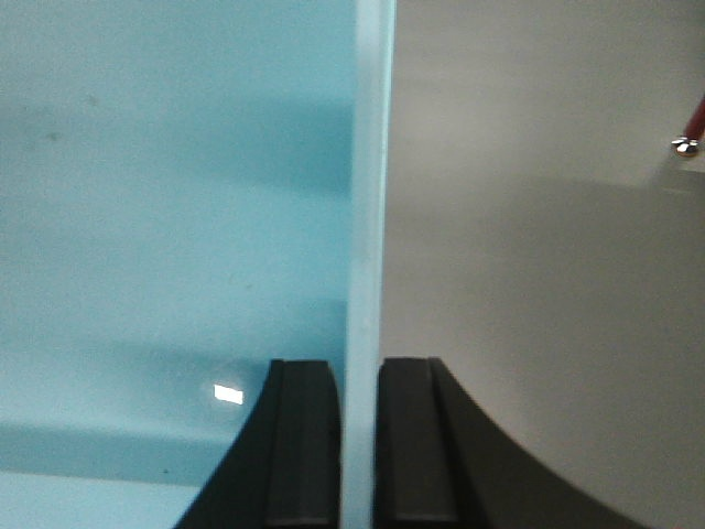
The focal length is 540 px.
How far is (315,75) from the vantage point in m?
0.221

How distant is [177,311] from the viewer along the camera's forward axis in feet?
0.685

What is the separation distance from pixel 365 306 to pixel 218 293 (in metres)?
0.112

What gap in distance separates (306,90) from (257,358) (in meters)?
0.108

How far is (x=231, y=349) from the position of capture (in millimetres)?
212

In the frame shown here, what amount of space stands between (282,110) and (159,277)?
0.261 feet

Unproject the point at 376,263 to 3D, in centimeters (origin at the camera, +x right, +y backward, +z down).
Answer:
(0.4, -11.1, 0.4)

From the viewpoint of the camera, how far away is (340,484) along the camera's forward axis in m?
0.082

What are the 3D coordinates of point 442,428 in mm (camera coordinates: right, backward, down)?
(14, -91, 30)

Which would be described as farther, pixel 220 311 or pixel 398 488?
pixel 220 311

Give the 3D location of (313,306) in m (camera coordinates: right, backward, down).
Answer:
(-0.016, -0.217, 0.024)

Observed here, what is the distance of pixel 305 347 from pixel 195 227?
63mm

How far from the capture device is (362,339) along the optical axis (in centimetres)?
10.9

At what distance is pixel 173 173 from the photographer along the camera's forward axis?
207mm

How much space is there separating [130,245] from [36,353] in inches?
2.09

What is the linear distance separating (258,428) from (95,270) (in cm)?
14.4

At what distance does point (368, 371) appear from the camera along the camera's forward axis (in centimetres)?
10.5

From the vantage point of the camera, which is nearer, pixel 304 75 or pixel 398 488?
pixel 398 488

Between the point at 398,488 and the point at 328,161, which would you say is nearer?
the point at 398,488

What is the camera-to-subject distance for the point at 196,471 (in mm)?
221

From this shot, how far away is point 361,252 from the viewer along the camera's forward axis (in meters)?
0.111
